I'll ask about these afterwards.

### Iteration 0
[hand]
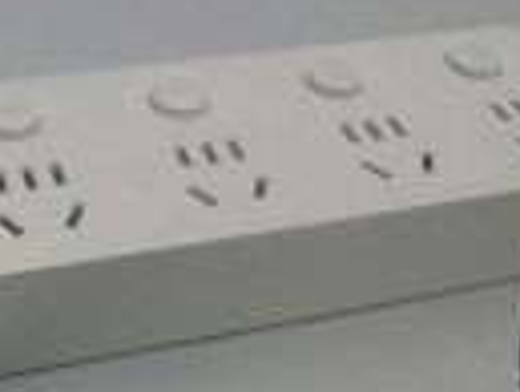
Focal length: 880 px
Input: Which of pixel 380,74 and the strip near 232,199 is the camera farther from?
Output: pixel 380,74
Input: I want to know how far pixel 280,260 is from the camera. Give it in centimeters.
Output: 19.3
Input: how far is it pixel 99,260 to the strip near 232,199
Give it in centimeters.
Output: 3.5
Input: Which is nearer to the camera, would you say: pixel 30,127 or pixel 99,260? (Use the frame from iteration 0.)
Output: pixel 99,260
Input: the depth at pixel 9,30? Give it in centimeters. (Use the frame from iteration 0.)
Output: 29.7

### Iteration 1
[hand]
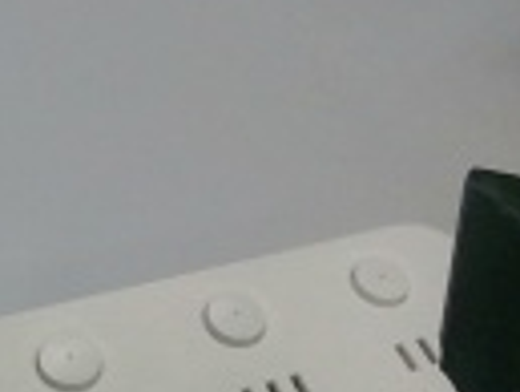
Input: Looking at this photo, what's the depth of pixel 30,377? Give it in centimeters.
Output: 18.7

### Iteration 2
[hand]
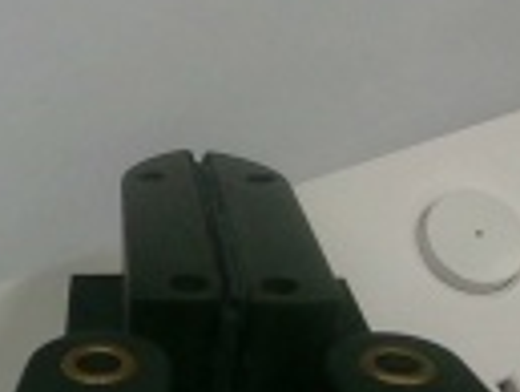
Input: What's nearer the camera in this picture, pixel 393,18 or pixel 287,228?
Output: pixel 287,228
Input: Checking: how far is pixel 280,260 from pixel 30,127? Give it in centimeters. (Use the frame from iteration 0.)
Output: 6.6
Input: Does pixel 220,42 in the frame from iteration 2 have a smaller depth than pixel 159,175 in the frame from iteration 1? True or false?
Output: True.
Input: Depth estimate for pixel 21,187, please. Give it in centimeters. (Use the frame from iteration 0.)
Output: 18.7
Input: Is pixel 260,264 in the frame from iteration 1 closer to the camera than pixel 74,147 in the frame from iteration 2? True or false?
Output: False.
